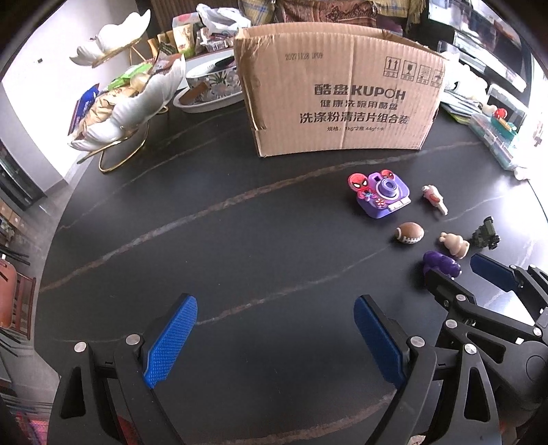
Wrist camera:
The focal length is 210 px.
So how far away from us is the spot at pixel 203,102 in this picture?
13.5 inches
Looking at this photo, what's the depth of the spot at pixel 115,150?
13.7 inches
Who's closer to the camera, the spot at pixel 420,305 or the spot at pixel 361,170?
the spot at pixel 420,305
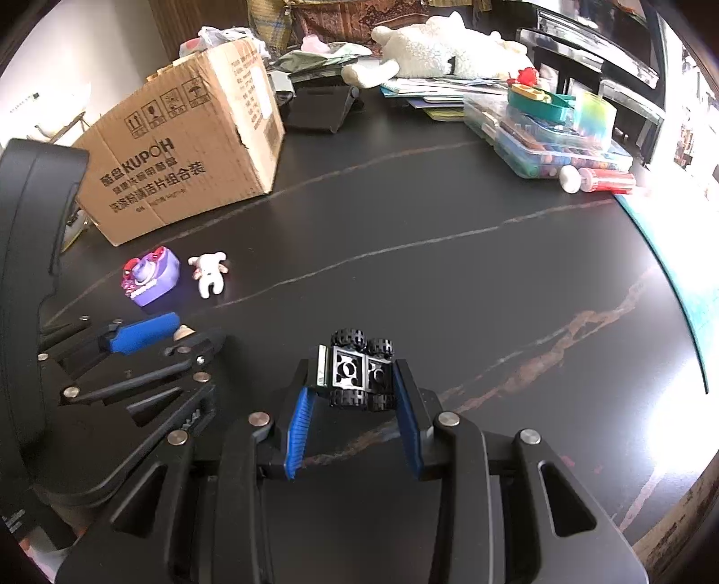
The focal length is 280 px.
So how far away from us is the spot at pixel 200,275 in this picture?
7.1 inches
Looking at this photo, what's the depth of the spot at pixel 243,435?
2.5 inches
Who's closer to the camera, the spot at pixel 295,335 or the spot at pixel 317,484?
the spot at pixel 317,484
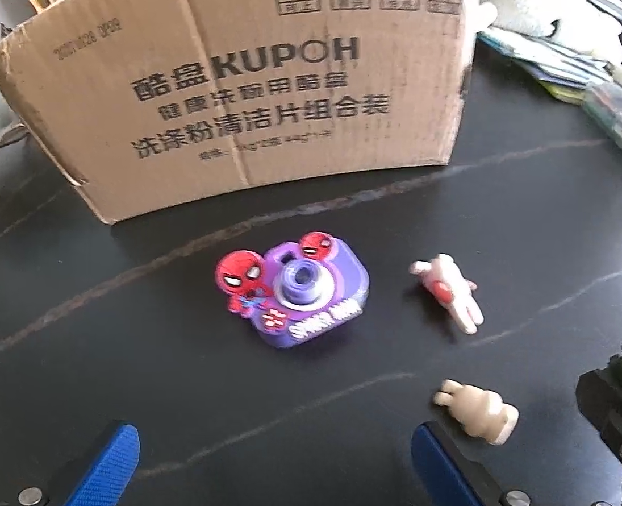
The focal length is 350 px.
So how far away from us is the spot at pixel 530,208 in this picture?
7.8 inches
Looking at this photo, what's the depth of the spot at pixel 184,430?
5.4 inches
Who's closer to the camera, the spot at pixel 125,386 or the spot at pixel 213,258?
the spot at pixel 125,386
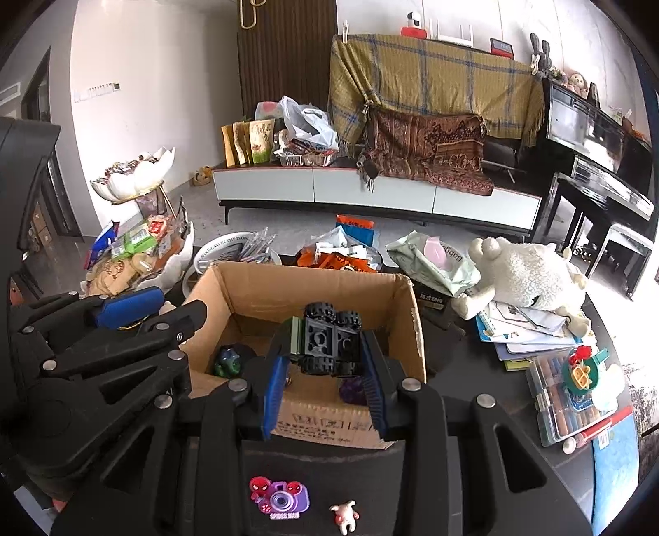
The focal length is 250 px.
So how far away from us is the spot at pixel 375,156 in this picture?
50.6 inches
Looking at this photo, what's the depth of the spot at pixel 378,289?
10.4 inches
Who's closer to the camera, the spot at pixel 432,205 or the spot at pixel 469,391?
the spot at pixel 469,391
